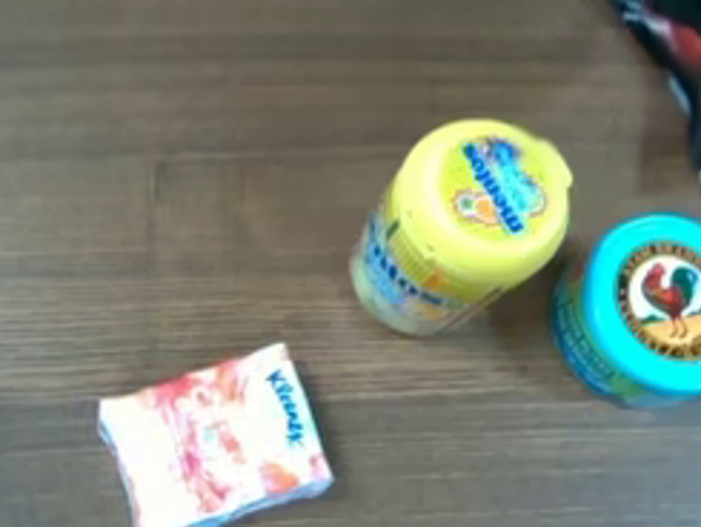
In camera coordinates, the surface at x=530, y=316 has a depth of 398 mm.
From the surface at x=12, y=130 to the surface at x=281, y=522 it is 192 mm.
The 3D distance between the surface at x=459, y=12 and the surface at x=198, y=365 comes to 207 mm.
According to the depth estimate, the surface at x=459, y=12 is 441 mm from the camera.
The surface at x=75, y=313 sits 354 mm from the camera.
